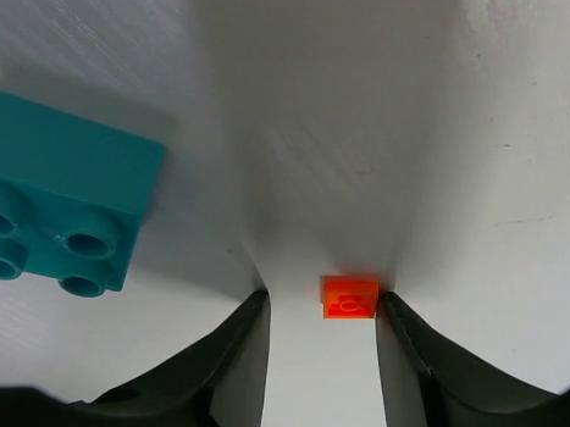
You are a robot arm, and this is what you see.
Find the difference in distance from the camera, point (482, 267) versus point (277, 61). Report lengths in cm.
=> 4.6
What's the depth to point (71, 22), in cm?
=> 8.1
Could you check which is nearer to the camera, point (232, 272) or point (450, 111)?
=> point (450, 111)
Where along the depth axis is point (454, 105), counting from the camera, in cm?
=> 8.8
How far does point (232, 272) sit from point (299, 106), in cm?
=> 6.1
